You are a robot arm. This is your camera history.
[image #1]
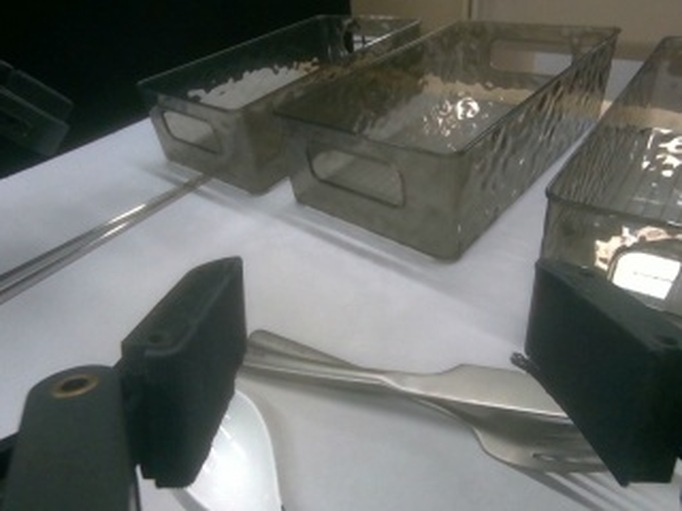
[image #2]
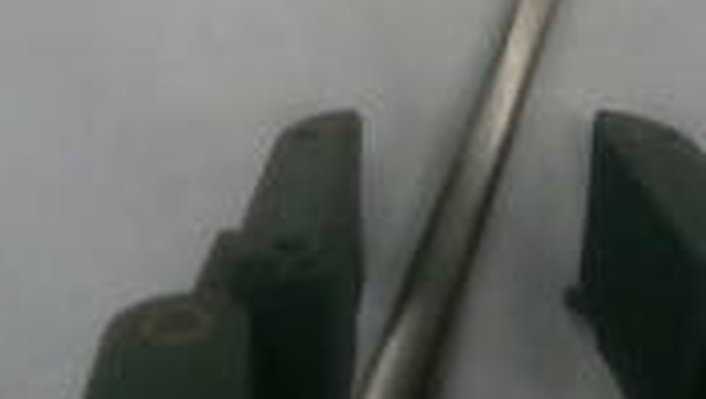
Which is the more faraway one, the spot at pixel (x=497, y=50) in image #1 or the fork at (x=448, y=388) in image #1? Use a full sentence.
Checking the spot at pixel (x=497, y=50) in image #1 against the fork at (x=448, y=388) in image #1, the farther from the camera turns out to be the spot at pixel (x=497, y=50) in image #1.
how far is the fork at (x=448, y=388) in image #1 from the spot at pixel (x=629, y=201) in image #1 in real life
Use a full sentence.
The direct distance between the spot at pixel (x=629, y=201) in image #1 and the fork at (x=448, y=388) in image #1 works out to 20.6 centimetres.
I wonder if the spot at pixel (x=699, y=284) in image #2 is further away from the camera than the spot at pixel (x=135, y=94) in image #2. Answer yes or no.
No
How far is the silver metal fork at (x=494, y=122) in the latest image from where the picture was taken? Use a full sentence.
In camera coordinates, the silver metal fork at (x=494, y=122) in the latest image has a depth of 11.2 centimetres.
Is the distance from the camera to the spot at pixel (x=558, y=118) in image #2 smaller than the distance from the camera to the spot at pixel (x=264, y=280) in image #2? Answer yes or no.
No
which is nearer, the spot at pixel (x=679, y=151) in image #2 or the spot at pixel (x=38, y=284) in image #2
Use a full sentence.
The nearer to the camera, of the spot at pixel (x=679, y=151) in image #2 and the spot at pixel (x=38, y=284) in image #2, is the spot at pixel (x=679, y=151) in image #2.
